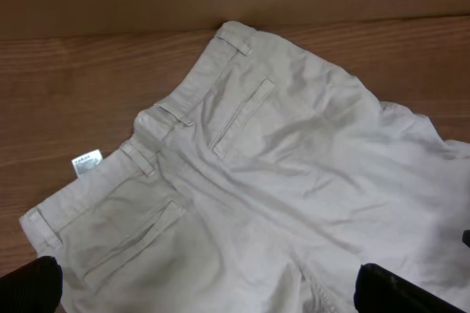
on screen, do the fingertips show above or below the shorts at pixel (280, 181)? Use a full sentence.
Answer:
The fingertips appear below the shorts at pixel (280, 181) in the shot.
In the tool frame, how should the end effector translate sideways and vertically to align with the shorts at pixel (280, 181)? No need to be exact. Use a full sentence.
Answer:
In the gripper's own frame, pointing the fingers straight at the shorts at pixel (280, 181) calls for a shift of 4 inches right and 5 inches down.
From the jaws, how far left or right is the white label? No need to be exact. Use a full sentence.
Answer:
Laterally, the white label lies away from the gripper tips by 6 inches left.
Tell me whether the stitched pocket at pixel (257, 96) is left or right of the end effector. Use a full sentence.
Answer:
Measured against the claw, the stitched pocket at pixel (257, 96) lies right.
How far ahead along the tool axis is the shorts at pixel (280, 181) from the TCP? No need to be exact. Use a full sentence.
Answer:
Along the tool axis, the shorts at pixel (280, 181) sit beyond the tool tip by 12 inches.
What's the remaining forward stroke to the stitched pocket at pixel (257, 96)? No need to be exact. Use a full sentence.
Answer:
To be level with the stitched pocket at pixel (257, 96), the gripper must still advance 14 inches.
